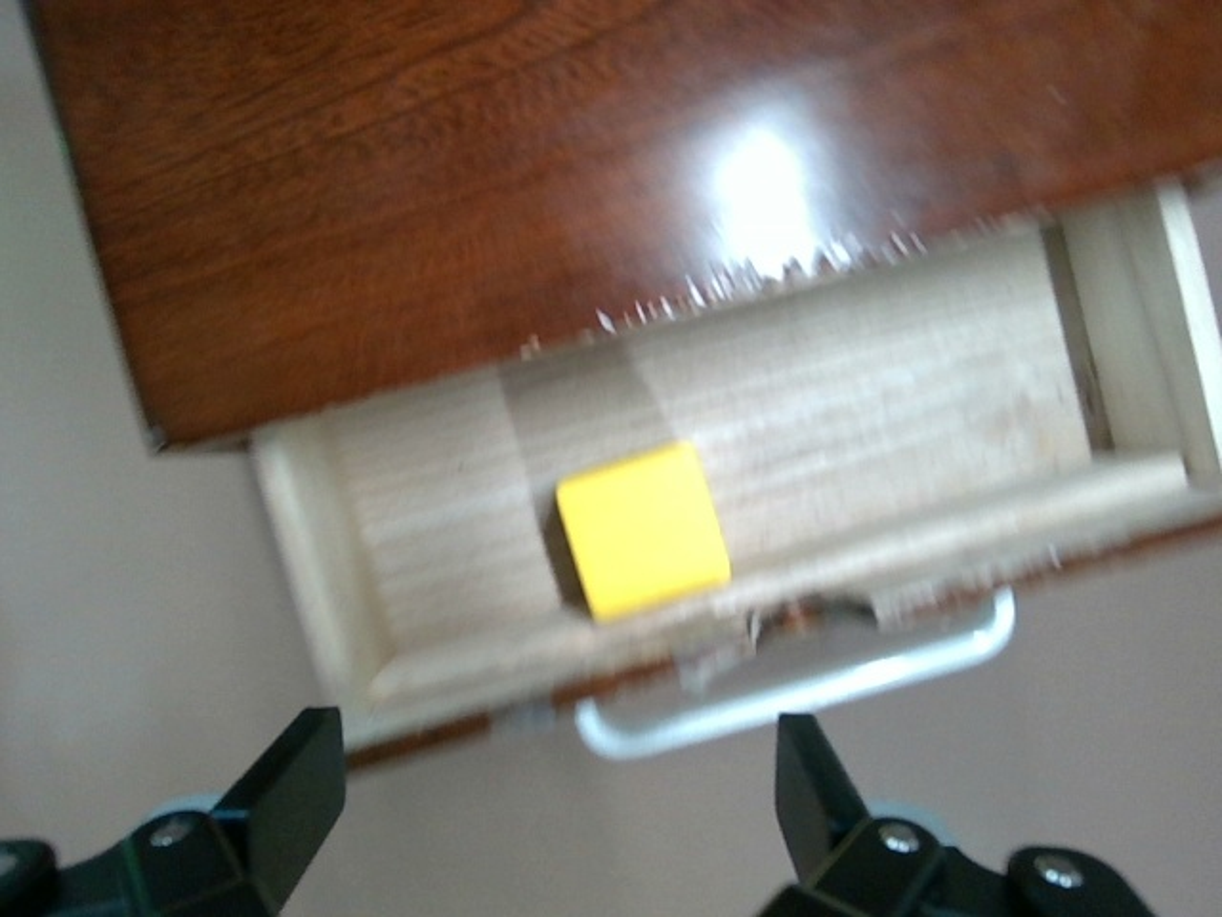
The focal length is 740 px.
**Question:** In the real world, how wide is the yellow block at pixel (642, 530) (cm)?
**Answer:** 4.9 cm or so.

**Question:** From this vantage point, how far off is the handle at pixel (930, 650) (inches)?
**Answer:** The depth is 10.6 in.

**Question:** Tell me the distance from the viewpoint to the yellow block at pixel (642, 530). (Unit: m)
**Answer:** Close to 0.248 m.

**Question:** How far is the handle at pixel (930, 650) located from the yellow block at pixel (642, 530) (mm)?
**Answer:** The distance is about 119 mm.

